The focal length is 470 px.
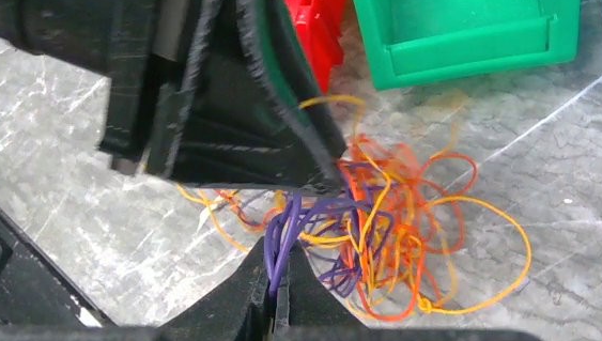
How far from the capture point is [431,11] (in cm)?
34.3

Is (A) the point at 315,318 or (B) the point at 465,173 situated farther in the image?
(B) the point at 465,173

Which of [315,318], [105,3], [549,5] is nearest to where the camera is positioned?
[315,318]

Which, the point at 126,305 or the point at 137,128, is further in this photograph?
the point at 126,305

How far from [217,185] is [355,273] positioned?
13.4 centimetres

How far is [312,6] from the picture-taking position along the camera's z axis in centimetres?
28.8

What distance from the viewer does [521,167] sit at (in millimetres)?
295

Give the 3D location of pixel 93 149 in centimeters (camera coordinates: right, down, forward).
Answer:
(-19.1, -1.9, 42.5)

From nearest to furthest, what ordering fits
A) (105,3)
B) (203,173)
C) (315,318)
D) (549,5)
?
(315,318), (105,3), (203,173), (549,5)

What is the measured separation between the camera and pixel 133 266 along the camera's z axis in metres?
0.375

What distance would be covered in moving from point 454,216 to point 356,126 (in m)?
0.095

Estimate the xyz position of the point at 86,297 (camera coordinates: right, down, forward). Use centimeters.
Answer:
(-18.5, 10.9, 39.2)

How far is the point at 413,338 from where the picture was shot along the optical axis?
0.032 metres

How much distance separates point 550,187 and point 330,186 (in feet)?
0.526

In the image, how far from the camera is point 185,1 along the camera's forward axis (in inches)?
5.60

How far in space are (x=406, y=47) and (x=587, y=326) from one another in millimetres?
194

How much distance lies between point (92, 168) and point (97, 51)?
0.292m

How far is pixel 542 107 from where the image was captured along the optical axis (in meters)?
0.300

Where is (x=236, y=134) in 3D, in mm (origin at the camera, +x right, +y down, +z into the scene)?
(-26, -14, 185)

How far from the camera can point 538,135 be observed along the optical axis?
0.297m

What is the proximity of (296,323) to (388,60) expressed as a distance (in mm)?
247

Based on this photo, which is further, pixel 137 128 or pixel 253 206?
pixel 253 206

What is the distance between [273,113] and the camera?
0.176 metres
